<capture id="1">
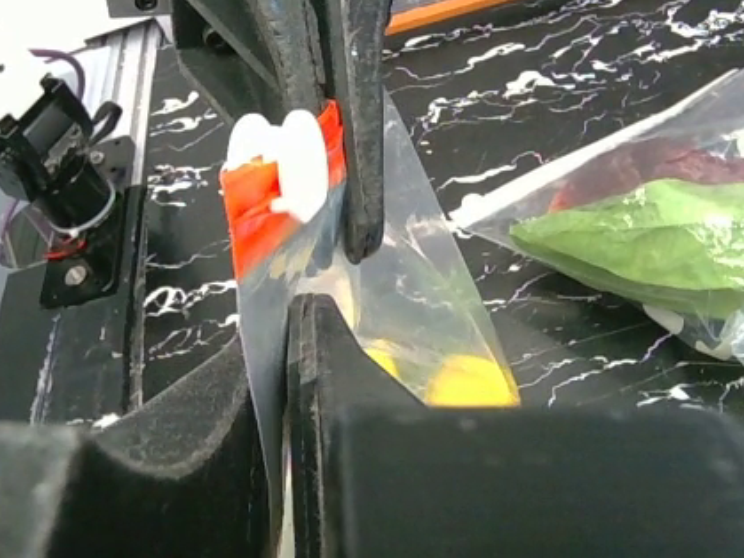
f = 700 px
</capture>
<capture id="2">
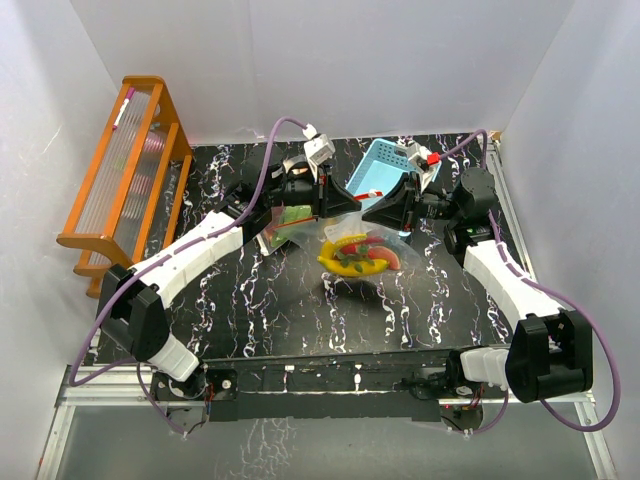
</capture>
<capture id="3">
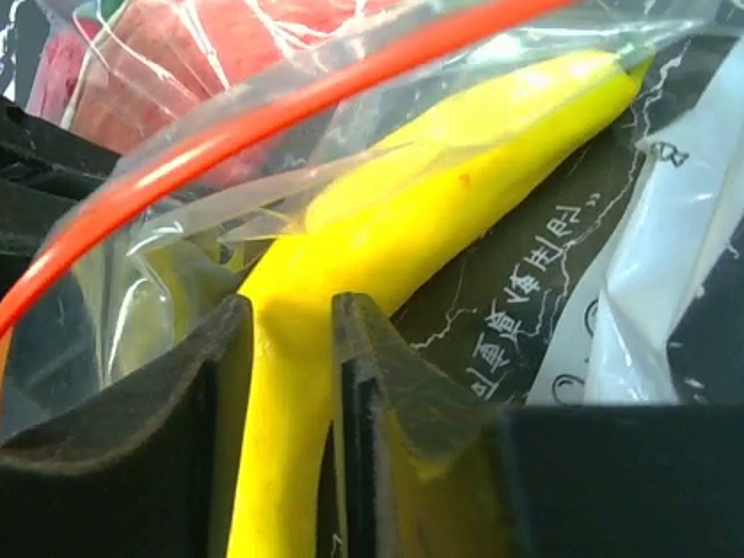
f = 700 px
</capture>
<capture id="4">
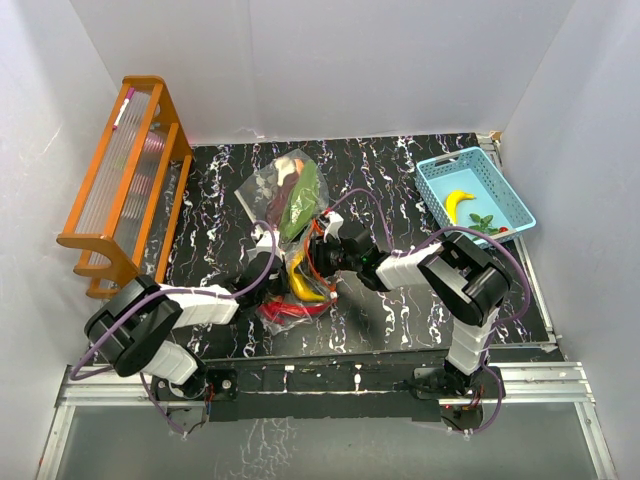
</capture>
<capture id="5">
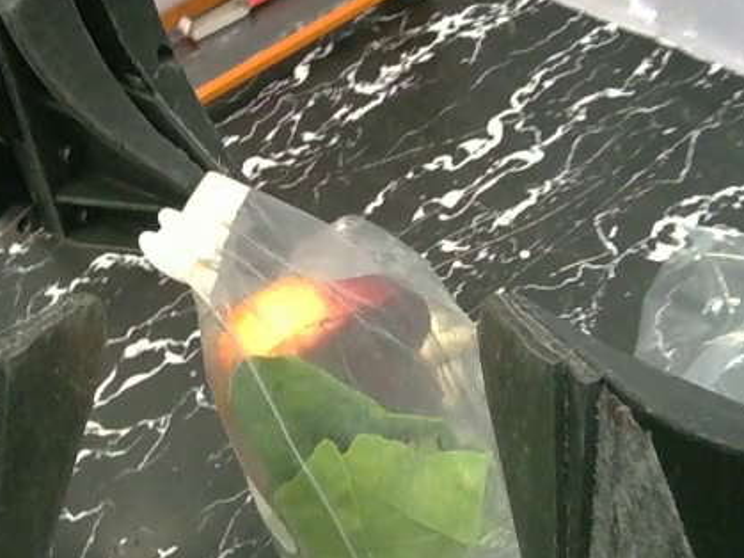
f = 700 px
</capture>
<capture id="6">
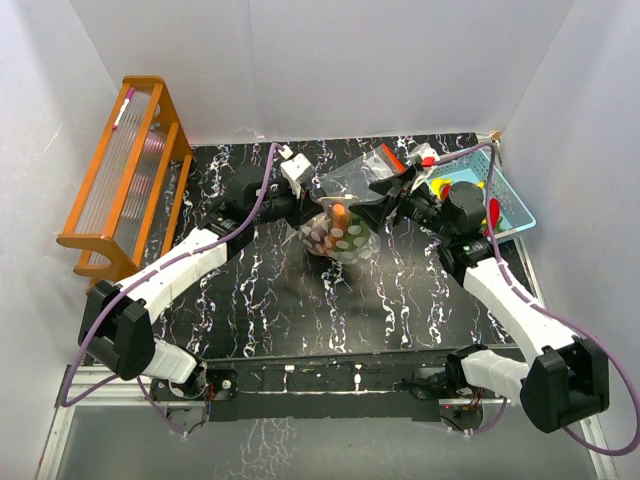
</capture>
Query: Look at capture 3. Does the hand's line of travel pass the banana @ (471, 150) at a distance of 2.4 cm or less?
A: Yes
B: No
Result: B
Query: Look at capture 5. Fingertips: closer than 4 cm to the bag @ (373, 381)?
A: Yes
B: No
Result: B
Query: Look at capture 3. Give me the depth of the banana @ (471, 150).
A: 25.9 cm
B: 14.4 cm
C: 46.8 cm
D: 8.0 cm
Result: B
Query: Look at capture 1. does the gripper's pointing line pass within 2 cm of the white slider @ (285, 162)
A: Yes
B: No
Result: B
